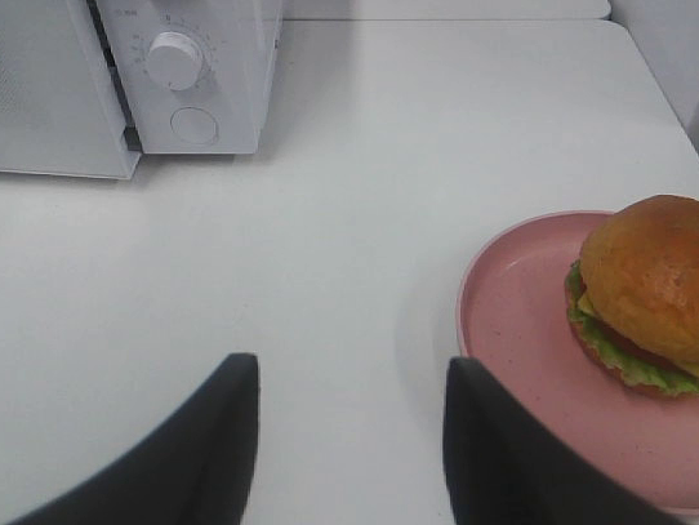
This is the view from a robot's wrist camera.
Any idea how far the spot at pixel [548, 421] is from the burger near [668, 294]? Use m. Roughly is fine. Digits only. 0.10
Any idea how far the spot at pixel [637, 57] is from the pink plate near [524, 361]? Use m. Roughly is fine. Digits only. 0.38
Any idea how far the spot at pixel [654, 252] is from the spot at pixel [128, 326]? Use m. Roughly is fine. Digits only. 0.33
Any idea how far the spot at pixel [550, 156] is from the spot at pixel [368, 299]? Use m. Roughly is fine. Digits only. 0.21
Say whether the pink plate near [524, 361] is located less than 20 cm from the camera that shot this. No
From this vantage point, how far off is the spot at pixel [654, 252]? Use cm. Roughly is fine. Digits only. 34
